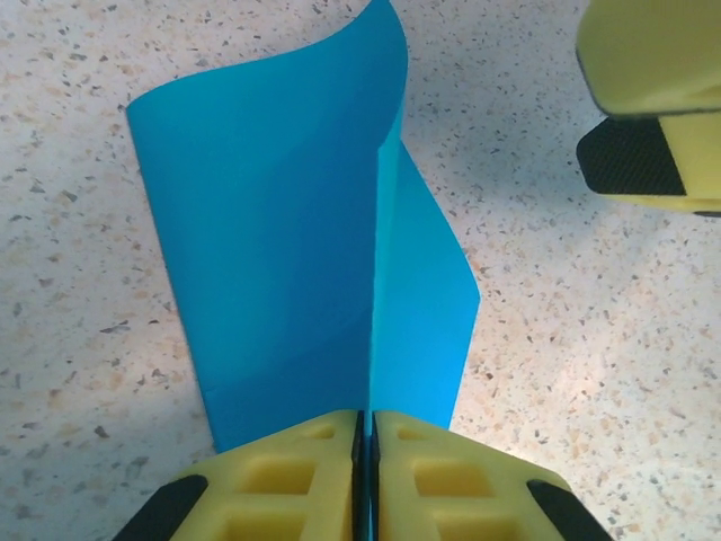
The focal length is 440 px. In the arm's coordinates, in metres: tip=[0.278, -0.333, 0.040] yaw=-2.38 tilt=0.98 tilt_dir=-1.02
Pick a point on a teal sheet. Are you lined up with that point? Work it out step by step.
Teal sheet: at (282, 248)
Where the gripper would land if it went straight down: (335, 444)
Gap right in the image ≈ -0.019 m
Gap up in the image ≈ 0.055 m
Image right, in the arm's axes = (cos(yaw), sin(yaw)) = (cos(-2.38), sin(-2.38)) = (-0.724, -0.690)
Image up, in the arm's axes = (-sin(yaw), cos(yaw)) = (0.690, -0.724)
Move = gap right × image right + gap up × image up = -0.019 × (-0.724, -0.690) + 0.055 × (0.690, -0.724) = (0.052, -0.027) m
Goal = tip + move = (0.278, -0.333) + (0.052, -0.027) = (0.330, -0.360) m
Length of the move = √(0.052² + (-0.027)²) = 0.059 m
Lined up (within 0.02 m)? 0.059 ≥ 0.02, so no
